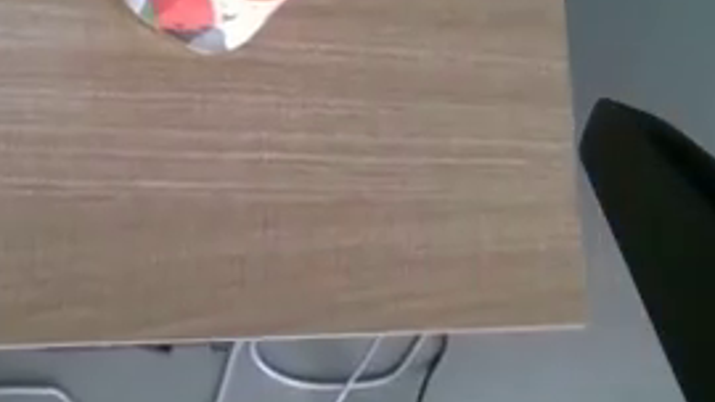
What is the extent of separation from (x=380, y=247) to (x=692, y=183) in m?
0.290

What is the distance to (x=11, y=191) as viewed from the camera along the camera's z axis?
0.331 m

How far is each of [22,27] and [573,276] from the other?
0.919 feet

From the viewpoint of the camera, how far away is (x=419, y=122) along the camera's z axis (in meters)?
0.418

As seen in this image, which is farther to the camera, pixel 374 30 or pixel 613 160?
pixel 374 30

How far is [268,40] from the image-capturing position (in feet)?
1.274

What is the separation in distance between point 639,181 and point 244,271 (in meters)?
0.263

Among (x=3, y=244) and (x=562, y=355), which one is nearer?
(x=3, y=244)

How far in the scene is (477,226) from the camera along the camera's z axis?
1.392 ft

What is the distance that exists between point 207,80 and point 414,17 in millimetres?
109

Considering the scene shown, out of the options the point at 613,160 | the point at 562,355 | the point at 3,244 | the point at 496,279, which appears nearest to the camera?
the point at 613,160

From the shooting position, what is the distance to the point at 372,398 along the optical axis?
1272 millimetres

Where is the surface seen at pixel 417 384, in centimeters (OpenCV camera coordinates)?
(7.9, 26.6, 130.8)

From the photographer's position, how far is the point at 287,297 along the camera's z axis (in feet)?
1.236

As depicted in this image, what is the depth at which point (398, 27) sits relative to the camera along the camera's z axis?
16.50 inches

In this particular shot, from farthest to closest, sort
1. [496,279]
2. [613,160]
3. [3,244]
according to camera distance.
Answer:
[496,279]
[3,244]
[613,160]

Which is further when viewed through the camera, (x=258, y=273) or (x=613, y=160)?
(x=258, y=273)

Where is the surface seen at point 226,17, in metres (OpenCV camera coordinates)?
(-0.048, -0.068, 0.315)

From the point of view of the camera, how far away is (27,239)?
1.087 ft

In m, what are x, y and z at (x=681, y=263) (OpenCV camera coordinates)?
(0.037, 0.007, 0.114)

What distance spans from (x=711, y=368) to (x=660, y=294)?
1.3cm

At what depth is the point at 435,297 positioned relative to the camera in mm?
408

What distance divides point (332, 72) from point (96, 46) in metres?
0.109
